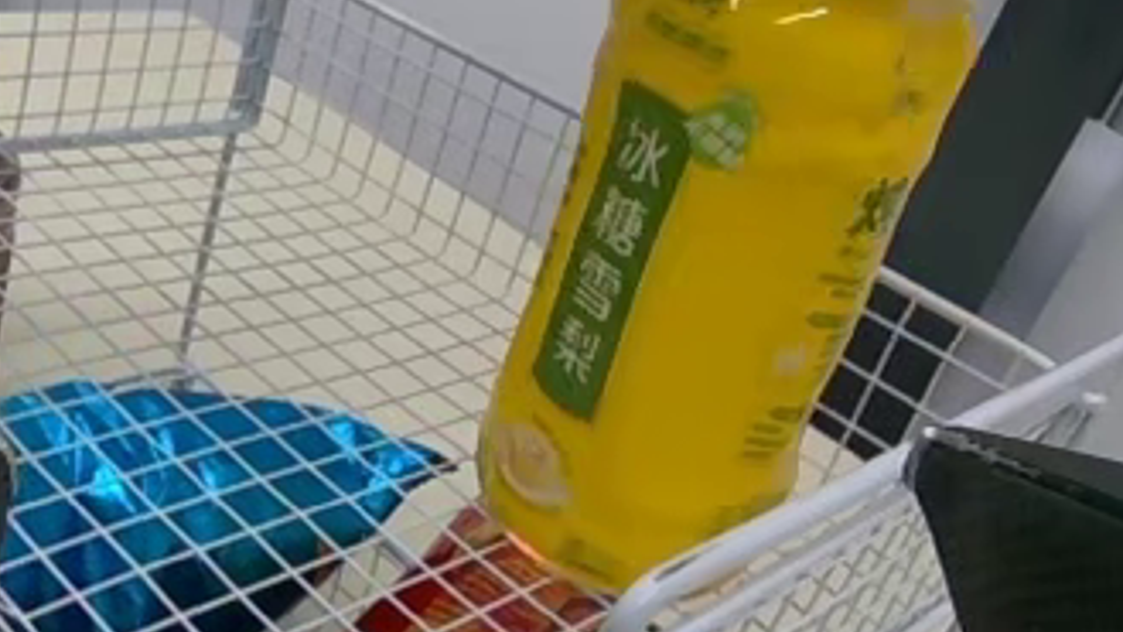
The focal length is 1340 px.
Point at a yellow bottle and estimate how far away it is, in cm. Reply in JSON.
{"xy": [783, 76], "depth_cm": 20.5}
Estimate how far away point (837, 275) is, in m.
0.226
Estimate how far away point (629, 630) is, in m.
0.142
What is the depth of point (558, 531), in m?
0.253
